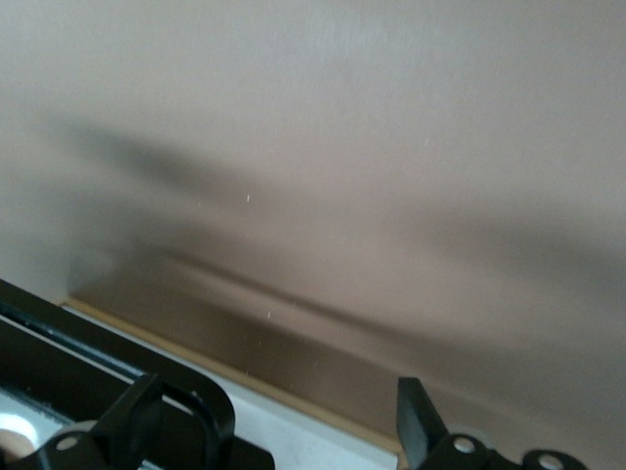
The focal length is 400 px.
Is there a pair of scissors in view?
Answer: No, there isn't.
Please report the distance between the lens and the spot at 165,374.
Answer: Roughly 0.173 m
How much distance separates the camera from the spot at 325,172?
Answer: Roughly 0.267 m
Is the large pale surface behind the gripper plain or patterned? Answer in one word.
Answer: Plain
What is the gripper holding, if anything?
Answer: The gripper doesn't appear to be holding anything.
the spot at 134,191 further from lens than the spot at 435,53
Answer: Yes
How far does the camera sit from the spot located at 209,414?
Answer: Roughly 0.168 m
